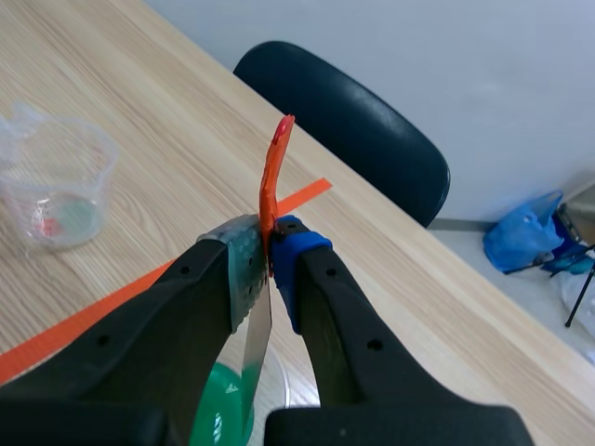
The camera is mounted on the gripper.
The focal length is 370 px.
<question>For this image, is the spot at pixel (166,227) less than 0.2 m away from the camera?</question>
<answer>No</answer>
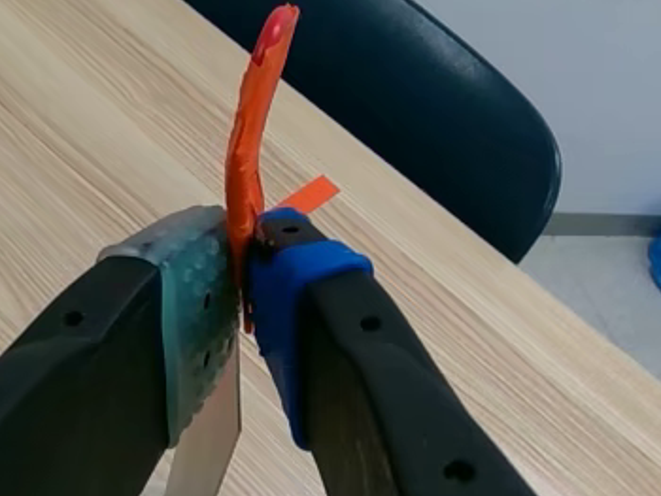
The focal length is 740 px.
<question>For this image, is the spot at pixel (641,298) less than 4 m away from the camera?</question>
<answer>Yes</answer>
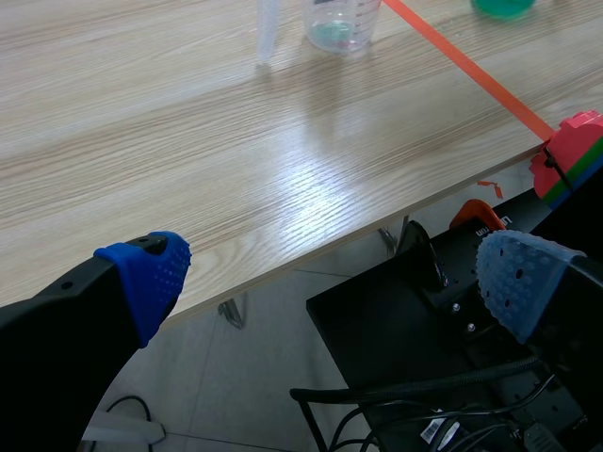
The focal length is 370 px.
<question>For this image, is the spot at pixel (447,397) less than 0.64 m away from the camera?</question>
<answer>Yes</answer>
